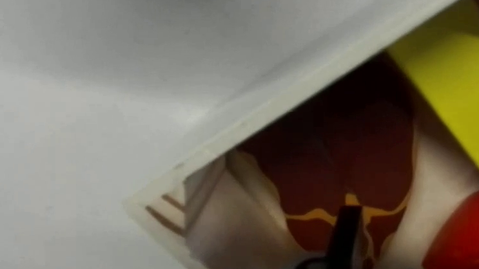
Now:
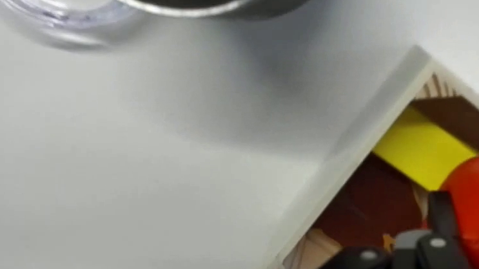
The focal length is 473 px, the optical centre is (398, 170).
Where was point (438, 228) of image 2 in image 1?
on the gripper
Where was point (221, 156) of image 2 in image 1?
[93, 105]
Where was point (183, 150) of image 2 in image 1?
[28, 94]
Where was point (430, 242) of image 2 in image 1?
on the gripper
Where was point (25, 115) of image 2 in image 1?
out of view
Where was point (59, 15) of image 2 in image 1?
out of view
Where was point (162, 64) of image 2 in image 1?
out of view
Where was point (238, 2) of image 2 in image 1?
out of view
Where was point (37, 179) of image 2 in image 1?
out of view
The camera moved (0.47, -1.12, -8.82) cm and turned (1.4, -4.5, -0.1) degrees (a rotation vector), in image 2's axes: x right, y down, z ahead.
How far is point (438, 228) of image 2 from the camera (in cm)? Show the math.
Match in image 1: it moves with the camera, so can't triangulate
Depth ≈ 14.0 cm
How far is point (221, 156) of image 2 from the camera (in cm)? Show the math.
Match in image 1: (93, 105)
Lens distortion: small
With the camera's turn undone = (93, 105) rotated by (-1.4, 4.5, 0.1) degrees = (144, 119)
Parallax in x = 144 - 221 = -77 px
Pixels from centre = 144 - 398 = -254 px
Depth = (focal length * move right - pixels from centre * move ahead) / parallax = (473 * 0.47 - (-254) * (-8.82)) / (-77) = (222.31 - 2240.28) / (-77) = -2017.97 / (-77) = 26.2 cm
